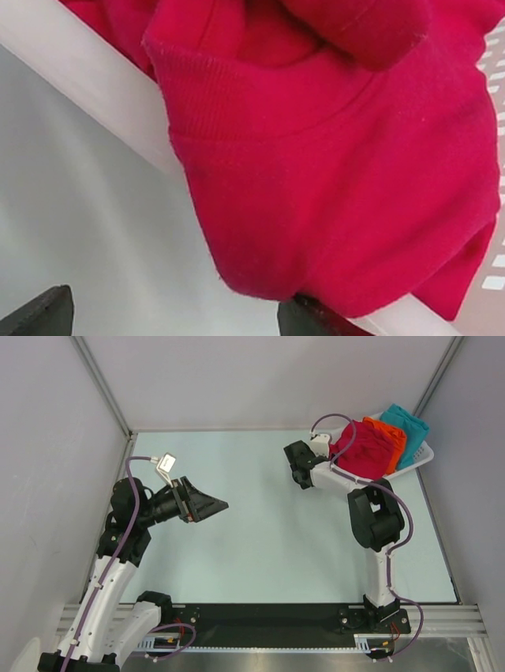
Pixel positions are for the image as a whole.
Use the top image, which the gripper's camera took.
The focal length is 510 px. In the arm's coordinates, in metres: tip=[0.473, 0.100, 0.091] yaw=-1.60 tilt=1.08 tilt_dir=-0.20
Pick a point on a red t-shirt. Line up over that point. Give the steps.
Red t-shirt: pixel (340, 147)
Going straight down, the gripper lands at: (126, 306)
Offset right in the image ≈ 0.031 m
Offset up in the image ≈ 0.036 m
Image right, in the arm's axes = (cos(yaw), sin(yaw)) = (cos(-1.60), sin(-1.60)) = (-0.029, -1.000)
Image up, in the arm's axes = (-sin(yaw), cos(yaw)) = (1.000, -0.029)
Move = offset right * image right + offset up * image up = 0.031 * (-0.029, -1.000) + 0.036 * (1.000, -0.029) = (0.035, -0.032) m
Target = tip + move = (0.473, 0.100) + (0.035, -0.032) = (0.508, 0.068) m
Length of the move = sqrt(0.035^2 + (-0.032)^2) = 0.047 m
Lined up to begin with (within 0.02 m)? 0.047 >= 0.02, so no
